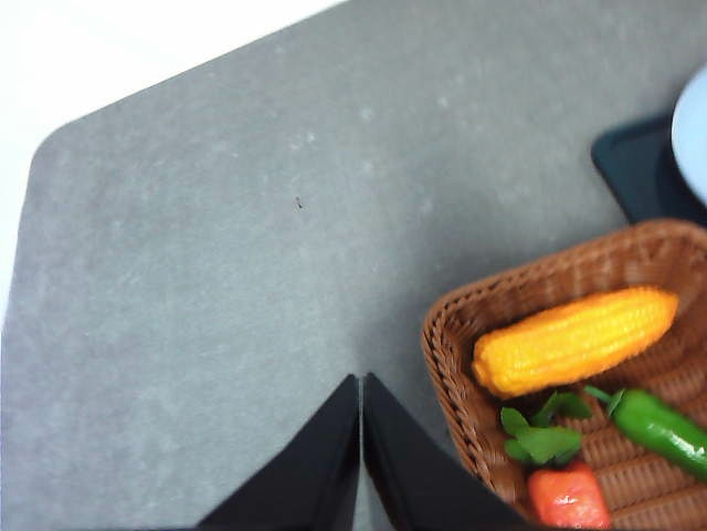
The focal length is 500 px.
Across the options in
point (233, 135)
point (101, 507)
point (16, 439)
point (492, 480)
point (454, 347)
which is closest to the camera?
point (492, 480)

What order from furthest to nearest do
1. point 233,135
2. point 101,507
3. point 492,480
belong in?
point 233,135
point 101,507
point 492,480

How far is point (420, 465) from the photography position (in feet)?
0.272

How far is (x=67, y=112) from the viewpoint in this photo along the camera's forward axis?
2.231ft

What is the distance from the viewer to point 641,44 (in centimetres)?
48.3

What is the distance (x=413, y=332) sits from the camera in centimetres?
41.0

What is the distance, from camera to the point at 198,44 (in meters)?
0.652

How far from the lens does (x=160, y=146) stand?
24.28 inches

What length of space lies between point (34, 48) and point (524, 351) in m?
0.651

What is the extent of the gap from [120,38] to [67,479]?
0.500 meters

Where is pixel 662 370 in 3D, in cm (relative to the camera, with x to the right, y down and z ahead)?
(19.7, 7.0, 33.7)

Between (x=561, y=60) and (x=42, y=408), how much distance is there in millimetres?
604

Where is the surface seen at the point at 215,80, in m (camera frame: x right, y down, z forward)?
(-0.196, -0.238, 0.650)

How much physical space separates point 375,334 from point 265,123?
30.3cm

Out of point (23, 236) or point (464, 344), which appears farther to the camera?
point (23, 236)

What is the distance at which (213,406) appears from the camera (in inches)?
16.86

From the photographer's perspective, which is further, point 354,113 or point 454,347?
point 354,113

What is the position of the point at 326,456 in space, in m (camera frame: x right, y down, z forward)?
(-0.007, 0.033, 0.086)

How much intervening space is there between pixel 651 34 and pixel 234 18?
474mm

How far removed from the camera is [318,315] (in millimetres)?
442

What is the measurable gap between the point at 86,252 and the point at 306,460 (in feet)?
1.861

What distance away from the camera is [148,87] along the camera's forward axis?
2.245ft

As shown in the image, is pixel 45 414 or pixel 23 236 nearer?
pixel 45 414
